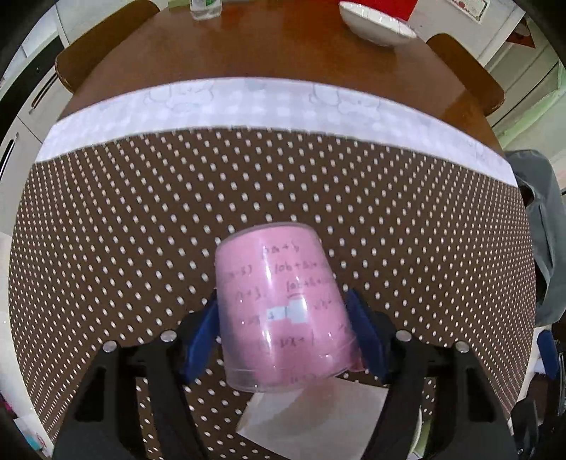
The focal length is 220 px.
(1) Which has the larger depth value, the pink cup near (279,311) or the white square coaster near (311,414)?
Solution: The white square coaster.
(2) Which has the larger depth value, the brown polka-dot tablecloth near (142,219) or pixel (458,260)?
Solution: Pixel (458,260).
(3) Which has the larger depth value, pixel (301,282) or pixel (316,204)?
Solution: Pixel (316,204).
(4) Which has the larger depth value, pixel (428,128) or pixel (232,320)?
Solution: Pixel (428,128).
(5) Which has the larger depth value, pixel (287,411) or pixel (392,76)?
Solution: Pixel (392,76).
